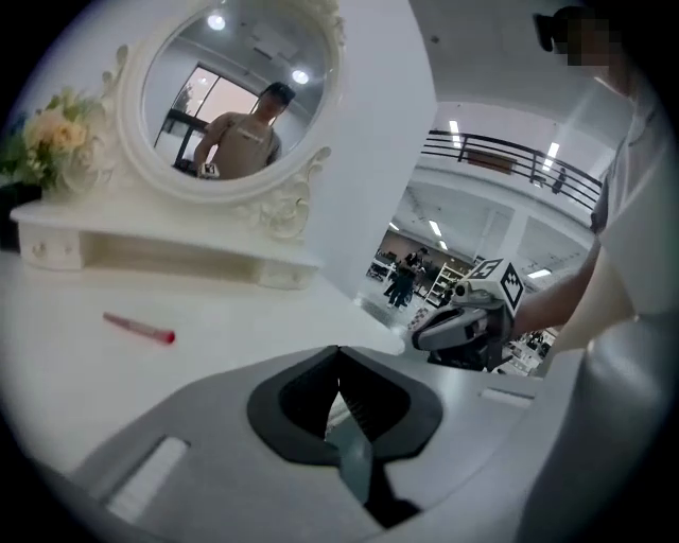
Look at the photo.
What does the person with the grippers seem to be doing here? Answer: They seem to be using hand-held grippers to handle things on a white dressing table, perhaps to record a demonstration.
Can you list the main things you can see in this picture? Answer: I can see a white dressing table with an ornate oval mirror, flowers, a slim red-tipped item, grippers, a marker cube with black-and-white patterns, people and a balcony railing.
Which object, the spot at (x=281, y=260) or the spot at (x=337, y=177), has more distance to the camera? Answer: The spot at (x=337, y=177)
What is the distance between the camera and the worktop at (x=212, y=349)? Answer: Approx. 18.3cm
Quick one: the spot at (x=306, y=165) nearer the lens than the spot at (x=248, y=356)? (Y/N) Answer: N
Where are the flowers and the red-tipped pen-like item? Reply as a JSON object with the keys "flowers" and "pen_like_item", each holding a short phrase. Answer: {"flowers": "next to the oval mirror, on its left", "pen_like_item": "on the white tabletop, in front of the mirror"}
